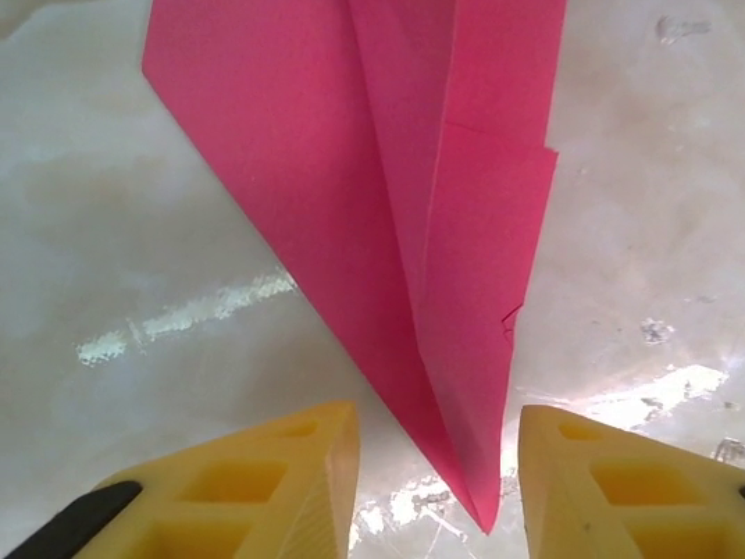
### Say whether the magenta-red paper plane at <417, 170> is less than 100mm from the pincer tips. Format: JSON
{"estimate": true}

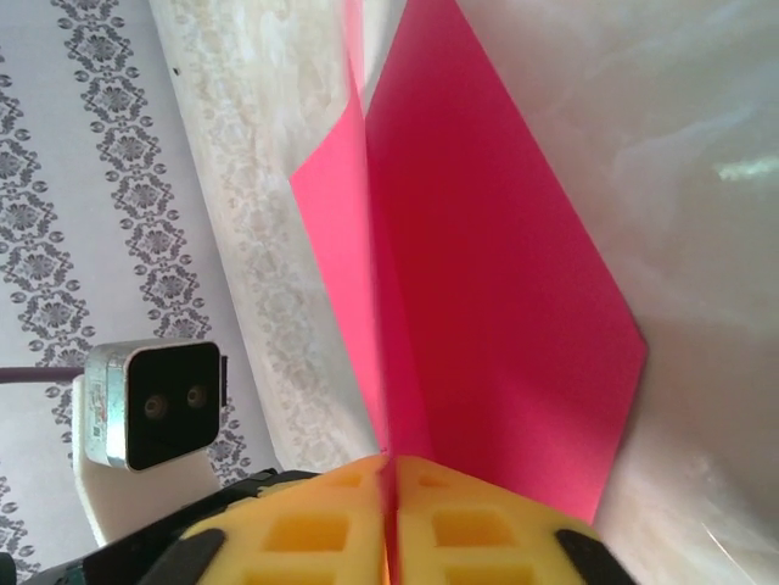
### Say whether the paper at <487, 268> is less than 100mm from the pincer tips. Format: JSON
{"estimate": true}

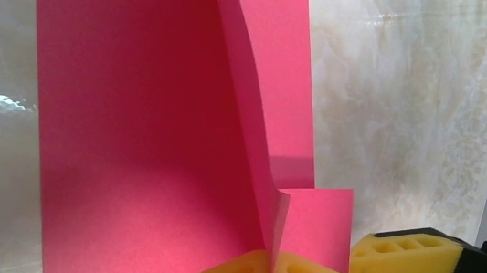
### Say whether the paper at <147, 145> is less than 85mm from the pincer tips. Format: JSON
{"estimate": true}

